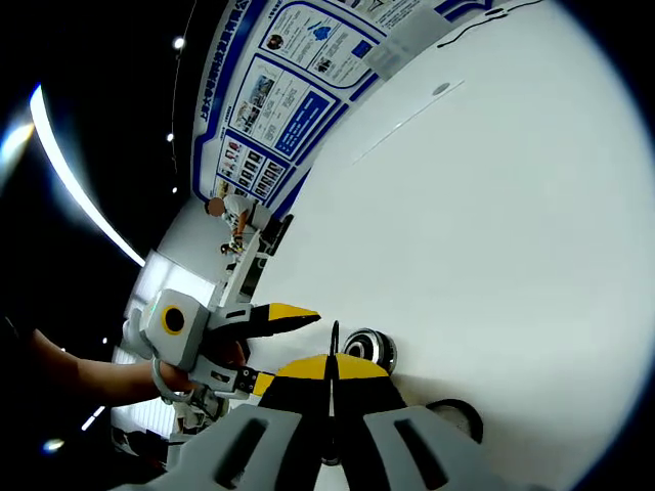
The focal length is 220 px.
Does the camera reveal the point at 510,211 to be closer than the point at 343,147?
Yes

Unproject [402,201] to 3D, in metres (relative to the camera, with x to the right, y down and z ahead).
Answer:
(0.076, -0.055, 0.218)

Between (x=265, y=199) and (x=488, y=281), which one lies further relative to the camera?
(x=265, y=199)

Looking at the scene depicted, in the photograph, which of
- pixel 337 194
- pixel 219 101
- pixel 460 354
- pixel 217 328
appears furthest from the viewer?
pixel 219 101

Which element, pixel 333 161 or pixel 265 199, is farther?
pixel 265 199

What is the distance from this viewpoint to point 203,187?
3.69m

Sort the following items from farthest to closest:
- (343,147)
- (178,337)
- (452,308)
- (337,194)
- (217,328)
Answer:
1. (343,147)
2. (337,194)
3. (217,328)
4. (178,337)
5. (452,308)

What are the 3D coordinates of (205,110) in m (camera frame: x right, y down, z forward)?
(-1.687, -1.894, 2.063)

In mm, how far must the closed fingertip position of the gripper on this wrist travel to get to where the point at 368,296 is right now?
76

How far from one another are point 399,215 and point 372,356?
0.14 m

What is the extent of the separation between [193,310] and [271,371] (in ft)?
0.54

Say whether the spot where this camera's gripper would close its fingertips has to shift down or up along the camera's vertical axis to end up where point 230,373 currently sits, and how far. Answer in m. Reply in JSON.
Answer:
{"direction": "down", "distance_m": 0.044}

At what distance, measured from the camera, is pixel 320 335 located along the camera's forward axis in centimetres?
22.6

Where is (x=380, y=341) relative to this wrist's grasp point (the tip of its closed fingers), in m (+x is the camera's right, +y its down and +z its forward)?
(0.028, -0.004, 0.006)

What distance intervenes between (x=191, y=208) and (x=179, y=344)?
4.96 metres

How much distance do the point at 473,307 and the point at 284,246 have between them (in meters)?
0.56

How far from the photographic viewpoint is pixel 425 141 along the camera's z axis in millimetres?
232

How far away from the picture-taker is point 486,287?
101mm

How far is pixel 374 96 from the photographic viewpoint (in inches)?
27.51

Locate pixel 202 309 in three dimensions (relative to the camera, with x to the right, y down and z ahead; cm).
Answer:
(-13.4, 5.9, 19.0)

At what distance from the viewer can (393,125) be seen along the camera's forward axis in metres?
0.35

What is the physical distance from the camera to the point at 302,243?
45.5 centimetres

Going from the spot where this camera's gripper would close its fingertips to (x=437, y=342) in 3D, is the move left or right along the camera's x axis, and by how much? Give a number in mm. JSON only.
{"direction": "right", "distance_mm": 60}

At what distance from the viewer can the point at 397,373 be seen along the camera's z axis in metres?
0.12

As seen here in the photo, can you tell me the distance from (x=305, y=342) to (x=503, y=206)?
0.24m

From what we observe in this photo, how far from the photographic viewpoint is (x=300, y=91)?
5.745 ft

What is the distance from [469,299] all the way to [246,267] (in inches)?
83.25
